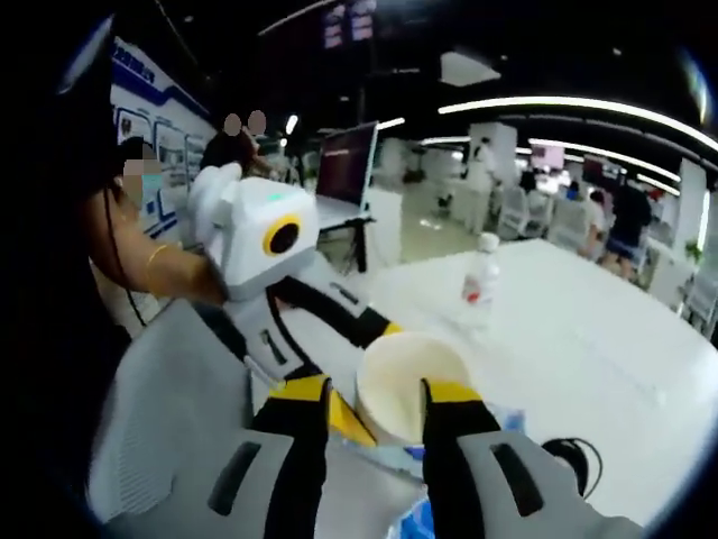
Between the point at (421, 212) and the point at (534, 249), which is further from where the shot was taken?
The point at (421, 212) is further.
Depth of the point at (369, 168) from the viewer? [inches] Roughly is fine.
The point at (369, 168) sits about 21 in away.
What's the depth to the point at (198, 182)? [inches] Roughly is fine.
Roughly 4 in from the viewpoint.
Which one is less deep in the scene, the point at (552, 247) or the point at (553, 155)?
The point at (552, 247) is nearer the lens.
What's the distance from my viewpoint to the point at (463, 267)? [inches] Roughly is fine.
It's 25 in away.
